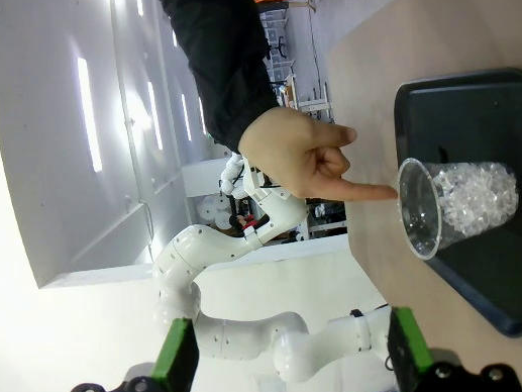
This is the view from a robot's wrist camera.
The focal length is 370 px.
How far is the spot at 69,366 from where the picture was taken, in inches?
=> The spot at 69,366 sits about 81.5 in away.
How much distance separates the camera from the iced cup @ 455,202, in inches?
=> It's 10.9 in away.
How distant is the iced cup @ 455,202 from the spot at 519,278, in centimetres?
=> Straight line: 12.1 cm.
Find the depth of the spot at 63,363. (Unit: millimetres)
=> 2068 mm from the camera.
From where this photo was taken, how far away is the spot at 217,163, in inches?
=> I'd estimate 240.6 in.
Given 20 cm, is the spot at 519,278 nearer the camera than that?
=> Nope.
